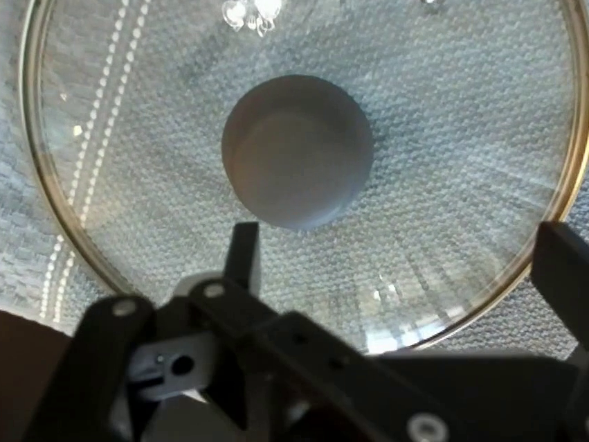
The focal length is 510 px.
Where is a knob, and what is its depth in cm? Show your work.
Location: (297, 150)
Edges: (242, 203), (350, 95)
Size in pixels = sqrt((350 - 242)^2 + (203 - 95)^2) = 153 px
Actual size: about 6.5 cm
Distance = focal length * actual size / size in pixels = 510 * 6.5 / 153 = 21.7 cm
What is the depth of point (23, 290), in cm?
28.8
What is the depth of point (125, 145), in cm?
25.7
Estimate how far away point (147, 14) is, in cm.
23.4
